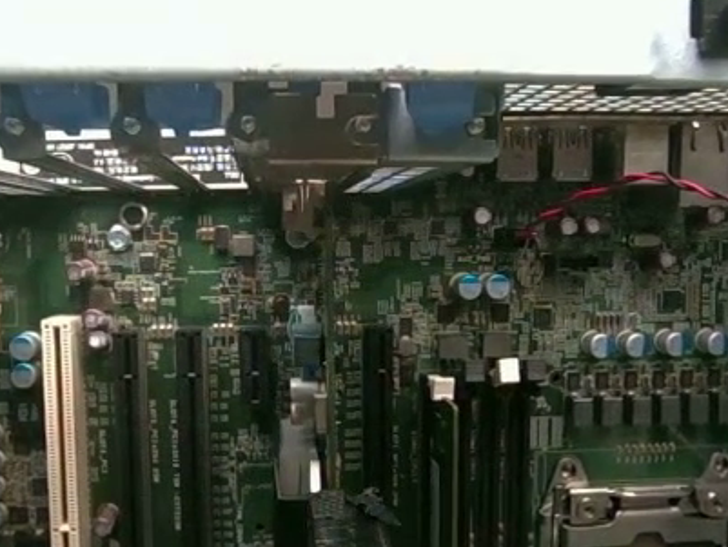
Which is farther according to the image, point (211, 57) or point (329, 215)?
point (329, 215)

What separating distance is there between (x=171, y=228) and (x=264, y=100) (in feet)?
0.388

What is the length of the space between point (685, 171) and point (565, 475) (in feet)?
0.356

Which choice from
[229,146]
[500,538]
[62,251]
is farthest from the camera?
[500,538]

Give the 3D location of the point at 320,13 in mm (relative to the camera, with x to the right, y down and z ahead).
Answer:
(-5, -31, 86)

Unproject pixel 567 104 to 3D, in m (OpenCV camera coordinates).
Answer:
(0.054, -0.045, 0.197)

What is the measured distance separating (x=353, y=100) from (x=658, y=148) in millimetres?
131

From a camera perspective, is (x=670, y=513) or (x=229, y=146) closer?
(x=229, y=146)

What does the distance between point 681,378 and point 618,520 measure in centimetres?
5.4

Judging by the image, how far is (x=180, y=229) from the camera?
0.233m

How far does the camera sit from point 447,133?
13.0 centimetres

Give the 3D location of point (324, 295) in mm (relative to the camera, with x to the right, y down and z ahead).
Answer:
(-14, 7, 239)

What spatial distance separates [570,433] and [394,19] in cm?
19.8

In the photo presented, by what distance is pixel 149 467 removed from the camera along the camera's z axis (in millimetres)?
234

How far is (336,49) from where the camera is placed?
8.6 centimetres

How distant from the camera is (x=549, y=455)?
0.251 m

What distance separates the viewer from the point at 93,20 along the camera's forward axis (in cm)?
8.2

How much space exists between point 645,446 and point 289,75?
0.713ft

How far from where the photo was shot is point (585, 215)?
24.4 cm

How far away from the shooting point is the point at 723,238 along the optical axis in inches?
10.09

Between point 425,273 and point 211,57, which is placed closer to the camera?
point 211,57

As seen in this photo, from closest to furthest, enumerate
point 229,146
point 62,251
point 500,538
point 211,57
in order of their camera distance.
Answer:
1. point 211,57
2. point 229,146
3. point 62,251
4. point 500,538

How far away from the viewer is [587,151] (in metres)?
0.233
